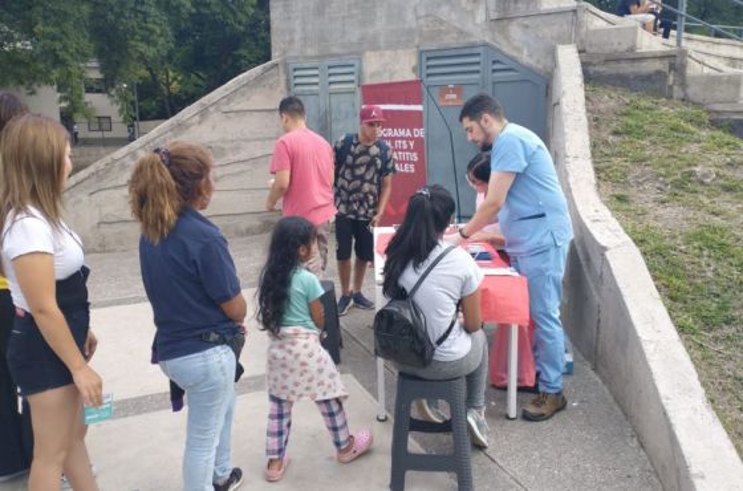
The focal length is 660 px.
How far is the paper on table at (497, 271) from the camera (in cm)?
363.5
